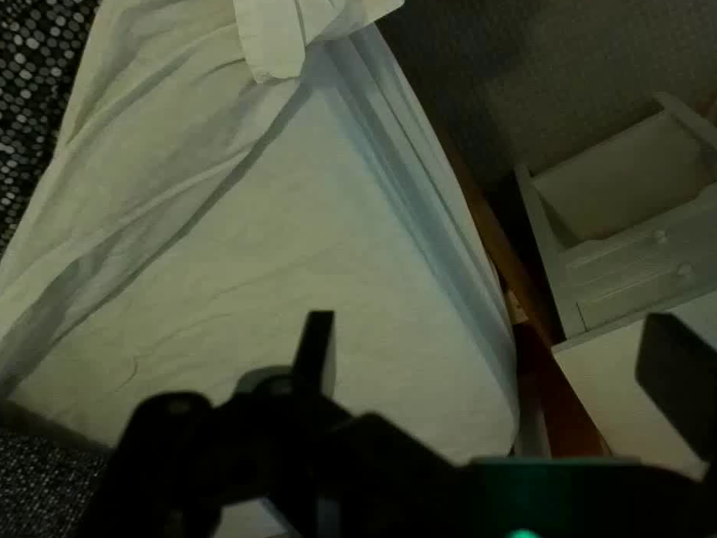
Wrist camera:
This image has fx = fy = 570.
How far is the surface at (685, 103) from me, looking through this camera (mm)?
1238 millimetres

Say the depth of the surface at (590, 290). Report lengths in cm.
91.6 centimetres

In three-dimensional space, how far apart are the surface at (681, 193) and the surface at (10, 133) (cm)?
116.5 centimetres

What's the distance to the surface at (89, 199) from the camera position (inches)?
23.5 inches

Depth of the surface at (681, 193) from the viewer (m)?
1.150 metres

